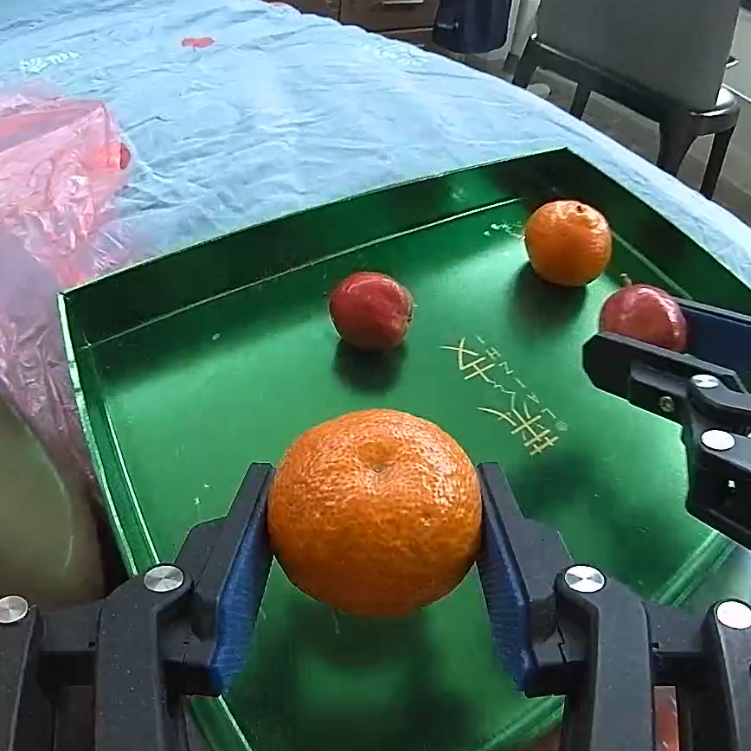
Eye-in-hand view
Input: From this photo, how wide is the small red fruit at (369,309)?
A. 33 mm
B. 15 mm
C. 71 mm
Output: A.
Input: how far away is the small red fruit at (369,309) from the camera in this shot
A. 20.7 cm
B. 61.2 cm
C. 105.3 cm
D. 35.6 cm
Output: A.
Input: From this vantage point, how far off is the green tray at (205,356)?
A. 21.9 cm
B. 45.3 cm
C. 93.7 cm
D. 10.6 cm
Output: A.
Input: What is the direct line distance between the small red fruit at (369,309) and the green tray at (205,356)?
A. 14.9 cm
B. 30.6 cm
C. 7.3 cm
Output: C.
